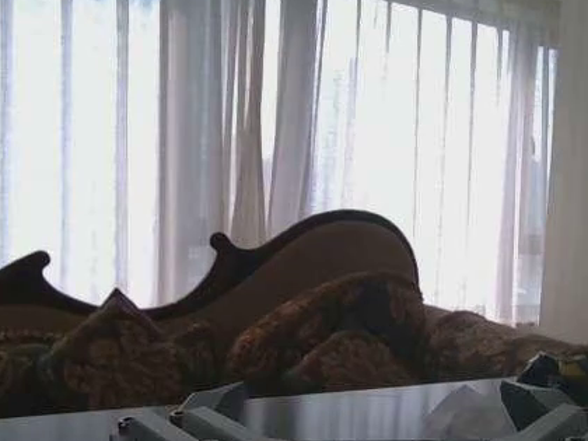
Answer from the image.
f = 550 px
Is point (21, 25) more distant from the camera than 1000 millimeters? Yep.
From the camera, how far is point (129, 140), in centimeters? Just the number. 238.4
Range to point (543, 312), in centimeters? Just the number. 251.2
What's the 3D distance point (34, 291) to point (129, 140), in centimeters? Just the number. 86.3
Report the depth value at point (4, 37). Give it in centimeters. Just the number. 223.5
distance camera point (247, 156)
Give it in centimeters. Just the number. 254.0
